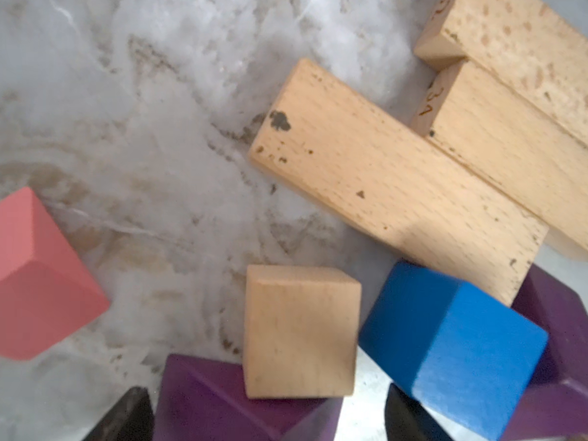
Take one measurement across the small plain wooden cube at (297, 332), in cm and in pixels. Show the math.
True span ≈ 2.9 cm
Edge pixels: (245, 331), (357, 334)
Apparent span = sqrt((357 - 245)^2 + (334 - 331)^2) = 112 px
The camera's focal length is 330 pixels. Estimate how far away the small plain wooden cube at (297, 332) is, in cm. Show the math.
Depth = focal length * true span / apparent span = 330 * 2.9 / 112 = 8.5 cm
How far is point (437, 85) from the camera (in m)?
0.10
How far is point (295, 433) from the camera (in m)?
0.08
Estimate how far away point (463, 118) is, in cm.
9.0
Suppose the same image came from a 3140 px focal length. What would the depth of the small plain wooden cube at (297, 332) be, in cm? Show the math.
Depth = focal length * true span / apparent span = 3140 * 2.9 / 112 = 81.3 cm
